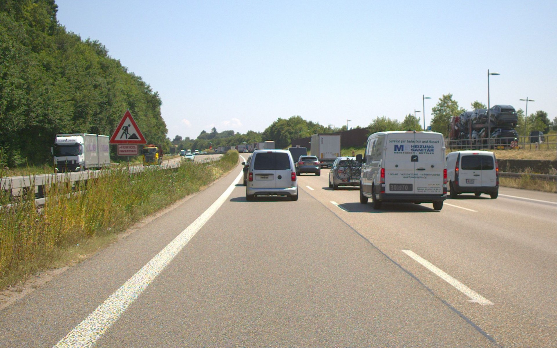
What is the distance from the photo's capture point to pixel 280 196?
32.9 m

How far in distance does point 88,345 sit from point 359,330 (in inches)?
95.5

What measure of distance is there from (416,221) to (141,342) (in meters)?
16.2

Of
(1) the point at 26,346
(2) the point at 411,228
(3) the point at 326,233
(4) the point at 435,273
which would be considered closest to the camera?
(1) the point at 26,346

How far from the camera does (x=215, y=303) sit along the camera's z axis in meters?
10.4

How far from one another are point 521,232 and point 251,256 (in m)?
7.44

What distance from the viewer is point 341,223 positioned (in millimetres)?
22794

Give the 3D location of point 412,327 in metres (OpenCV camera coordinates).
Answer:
(1.23, 1.42, 9.05)

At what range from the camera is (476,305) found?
10487 mm

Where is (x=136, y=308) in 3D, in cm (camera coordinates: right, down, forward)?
(-143, 140, 1015)

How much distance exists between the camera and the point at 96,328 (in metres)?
8.83

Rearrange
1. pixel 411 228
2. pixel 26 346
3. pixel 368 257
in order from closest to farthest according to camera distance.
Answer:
1. pixel 26 346
2. pixel 368 257
3. pixel 411 228

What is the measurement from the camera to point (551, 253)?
1609cm

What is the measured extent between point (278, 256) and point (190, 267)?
190 centimetres

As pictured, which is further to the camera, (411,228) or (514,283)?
(411,228)

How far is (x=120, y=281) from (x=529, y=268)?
18.8ft

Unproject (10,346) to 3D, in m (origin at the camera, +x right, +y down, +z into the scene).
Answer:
(-2.16, 1.42, 8.08)

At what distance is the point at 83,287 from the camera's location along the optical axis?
38.1 feet

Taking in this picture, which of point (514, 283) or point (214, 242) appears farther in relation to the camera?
point (214, 242)

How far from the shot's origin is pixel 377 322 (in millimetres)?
9497

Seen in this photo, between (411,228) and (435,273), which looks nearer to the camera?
(435,273)

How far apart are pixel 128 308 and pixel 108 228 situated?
9.33 m

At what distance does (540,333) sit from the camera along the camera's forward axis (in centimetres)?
884
